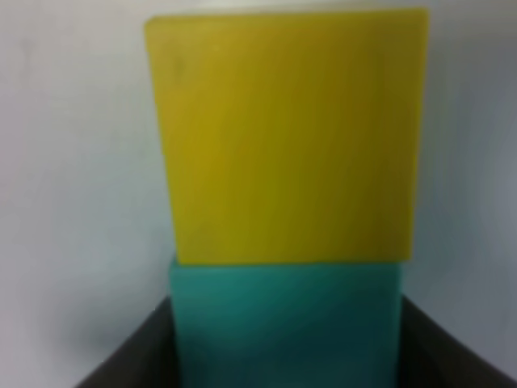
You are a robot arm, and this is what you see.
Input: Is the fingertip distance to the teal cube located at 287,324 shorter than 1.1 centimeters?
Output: no
